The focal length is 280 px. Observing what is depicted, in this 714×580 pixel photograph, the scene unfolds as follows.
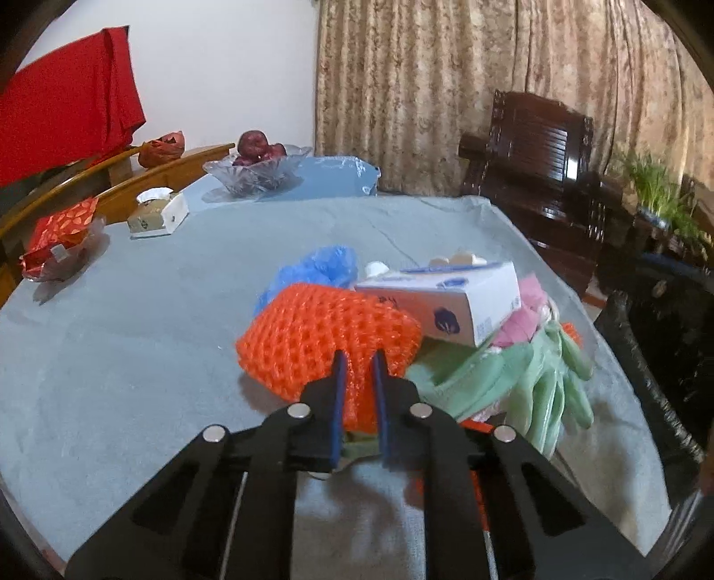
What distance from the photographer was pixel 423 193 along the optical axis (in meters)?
2.116

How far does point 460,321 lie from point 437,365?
0.029 meters

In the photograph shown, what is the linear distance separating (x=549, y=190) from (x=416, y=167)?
1.079 metres

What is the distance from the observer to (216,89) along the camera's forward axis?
1.229 metres

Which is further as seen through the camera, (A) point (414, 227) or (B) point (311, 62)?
(B) point (311, 62)

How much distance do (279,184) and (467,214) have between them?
412 mm

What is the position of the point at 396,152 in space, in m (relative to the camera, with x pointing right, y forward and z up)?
(0.303, 2.027, 1.143)

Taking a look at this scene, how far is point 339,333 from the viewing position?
0.457ft

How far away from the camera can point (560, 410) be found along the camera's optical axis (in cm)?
13.8

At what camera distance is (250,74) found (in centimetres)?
138.2

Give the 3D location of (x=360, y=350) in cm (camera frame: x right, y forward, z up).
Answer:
(0.1, 13.0, -2.8)

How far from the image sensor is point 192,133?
4.065 ft

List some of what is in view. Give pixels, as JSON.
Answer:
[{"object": "orange foam net", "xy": [328, 341]}]

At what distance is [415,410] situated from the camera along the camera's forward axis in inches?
3.00

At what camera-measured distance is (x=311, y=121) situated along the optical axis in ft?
7.046

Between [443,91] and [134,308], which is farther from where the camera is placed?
[443,91]

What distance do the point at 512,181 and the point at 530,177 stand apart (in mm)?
131

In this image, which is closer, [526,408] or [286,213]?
[526,408]
